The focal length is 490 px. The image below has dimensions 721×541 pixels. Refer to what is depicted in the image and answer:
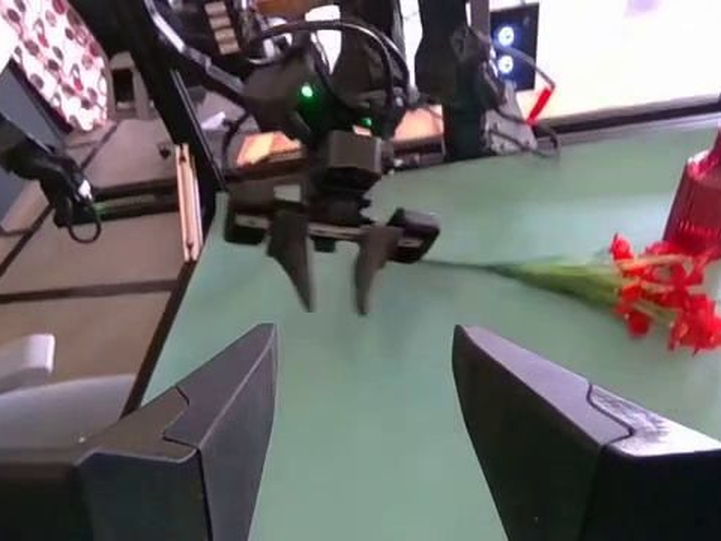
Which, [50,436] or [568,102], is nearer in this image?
[50,436]

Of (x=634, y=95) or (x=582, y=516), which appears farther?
(x=634, y=95)

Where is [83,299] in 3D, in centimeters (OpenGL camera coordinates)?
(-121.2, -12.8, -205.2)

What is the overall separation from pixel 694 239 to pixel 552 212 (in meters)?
0.144

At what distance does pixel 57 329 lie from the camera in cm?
194.1

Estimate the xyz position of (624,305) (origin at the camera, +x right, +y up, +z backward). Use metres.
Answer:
(0.239, -0.032, -0.458)

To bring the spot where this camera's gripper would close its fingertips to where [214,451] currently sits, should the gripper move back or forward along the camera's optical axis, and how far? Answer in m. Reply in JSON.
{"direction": "back", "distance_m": 0.047}

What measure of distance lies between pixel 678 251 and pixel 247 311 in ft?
1.501

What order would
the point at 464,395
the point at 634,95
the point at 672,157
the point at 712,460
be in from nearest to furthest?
the point at 712,460
the point at 464,395
the point at 672,157
the point at 634,95

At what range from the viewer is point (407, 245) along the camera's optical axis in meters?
0.455

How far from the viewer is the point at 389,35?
0.470 m

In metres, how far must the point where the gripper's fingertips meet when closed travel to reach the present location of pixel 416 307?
0.417

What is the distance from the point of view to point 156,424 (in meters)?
0.062

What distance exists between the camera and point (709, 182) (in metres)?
0.444

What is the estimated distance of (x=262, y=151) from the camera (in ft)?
2.671

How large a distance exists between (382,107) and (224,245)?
325mm

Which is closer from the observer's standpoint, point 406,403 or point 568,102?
point 406,403

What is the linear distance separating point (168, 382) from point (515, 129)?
0.535m

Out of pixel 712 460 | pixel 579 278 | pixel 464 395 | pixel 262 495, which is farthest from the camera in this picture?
pixel 579 278

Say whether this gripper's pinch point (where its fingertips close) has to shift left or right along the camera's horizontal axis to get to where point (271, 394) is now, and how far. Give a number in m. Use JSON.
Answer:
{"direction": "left", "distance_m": 0.022}

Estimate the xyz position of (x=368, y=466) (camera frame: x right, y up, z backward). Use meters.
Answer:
(0.006, -0.162, -0.405)

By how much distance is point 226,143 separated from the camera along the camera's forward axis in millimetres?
724

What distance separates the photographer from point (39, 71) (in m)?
3.088

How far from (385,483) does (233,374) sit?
1.163ft

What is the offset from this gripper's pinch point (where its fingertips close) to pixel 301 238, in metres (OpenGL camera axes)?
(-0.053, 0.045, -0.294)

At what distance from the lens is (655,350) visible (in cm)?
43.4

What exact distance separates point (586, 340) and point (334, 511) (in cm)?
26.8
